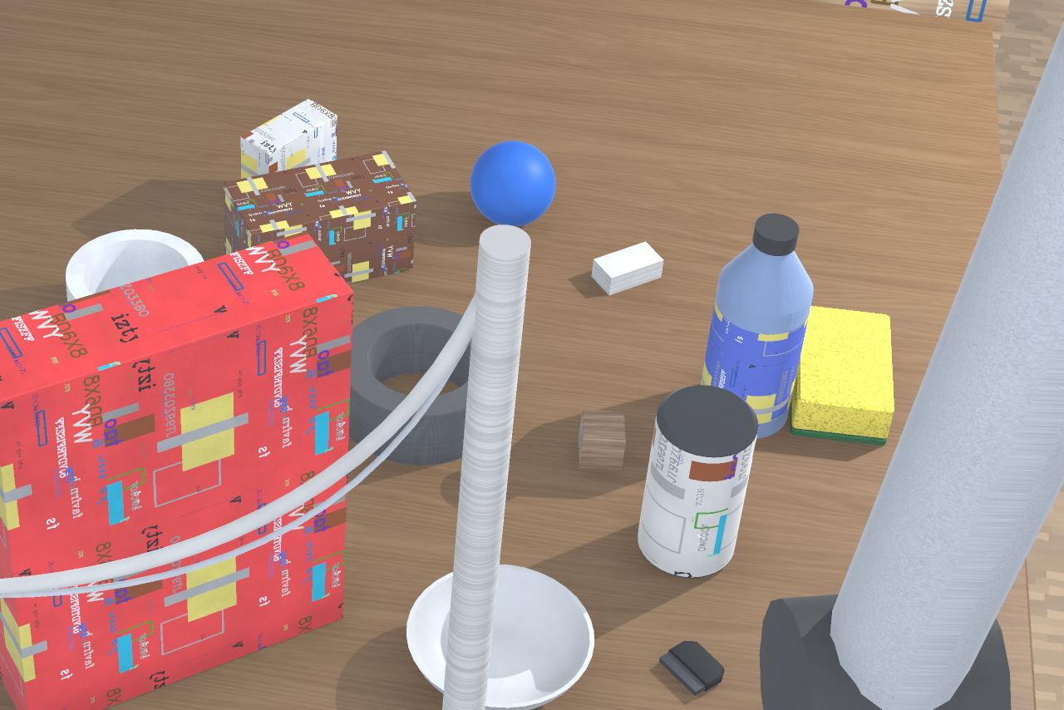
Query: Let me know how far beyond the can at (697,480) the block at (627,268) sits along the viewing direction. (Unit: centimetres) A rough figure will do. Don't use digits.
Result: twenty-eight centimetres
Query: Out of the spot at pixel (135,93) and the bowl at (523,642), which is closer in?
Result: the bowl at (523,642)
Query: Given the spot at pixel (434,334) and the spot at pixel (40,550), return the one farther from the camera.
Result: the spot at pixel (434,334)
Query: What depth would a depth sensor at the camera report for the sponge at (844,377)? (Unit: centimetres) A rough figure will do. Don't use digits.
Result: one hundred sixty-four centimetres
Query: depth from camera for the spot at pixel (929,342)
(Unit: centimetres) A rough figure will do. Don't use digits.
Result: one hundred seventy-three centimetres
Query: So how far away from us is the spot at pixel (386,485) in this picture? (Unit: centimetres) A rough figure will do. Don't use digits.
Result: one hundred fifty-seven centimetres
Query: What is the distance between the camera and the spot at pixel (583,564)? (Unit: centimetres) A rough figure will do. Don't use digits.
Result: one hundred fifty-three centimetres
